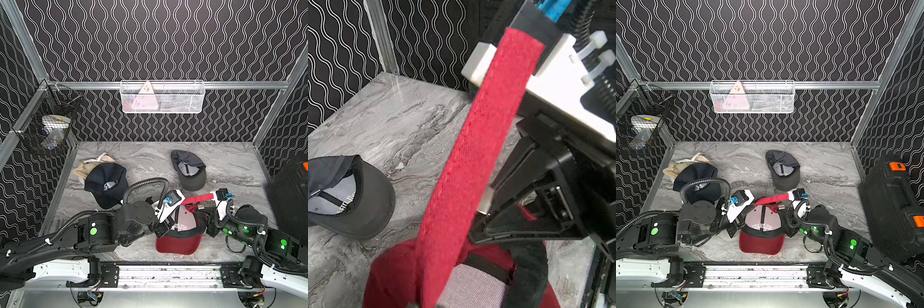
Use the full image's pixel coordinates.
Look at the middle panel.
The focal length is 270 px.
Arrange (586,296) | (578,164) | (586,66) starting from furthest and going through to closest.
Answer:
(586,296) → (578,164) → (586,66)

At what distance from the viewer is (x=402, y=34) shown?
835 millimetres

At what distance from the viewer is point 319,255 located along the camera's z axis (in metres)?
0.463

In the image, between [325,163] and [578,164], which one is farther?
[325,163]

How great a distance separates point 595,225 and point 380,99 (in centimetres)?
70.8

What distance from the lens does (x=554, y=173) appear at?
0.598ft

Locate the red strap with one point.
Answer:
(470,157)

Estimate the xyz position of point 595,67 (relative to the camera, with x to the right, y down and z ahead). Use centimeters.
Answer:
(7.1, -4.4, 16.1)

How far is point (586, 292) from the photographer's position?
0.415 m

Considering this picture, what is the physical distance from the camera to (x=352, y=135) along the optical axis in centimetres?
68.2

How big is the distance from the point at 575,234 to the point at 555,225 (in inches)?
0.64

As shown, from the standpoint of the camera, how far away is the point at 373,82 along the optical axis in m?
0.857

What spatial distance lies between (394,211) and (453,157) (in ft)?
1.521

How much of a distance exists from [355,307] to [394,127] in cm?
41.5

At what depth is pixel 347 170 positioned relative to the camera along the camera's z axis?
0.565 m

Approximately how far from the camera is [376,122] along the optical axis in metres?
0.713

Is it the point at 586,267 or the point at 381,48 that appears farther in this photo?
the point at 381,48

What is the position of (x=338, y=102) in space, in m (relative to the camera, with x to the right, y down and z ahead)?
(-0.379, -0.147, 0.784)
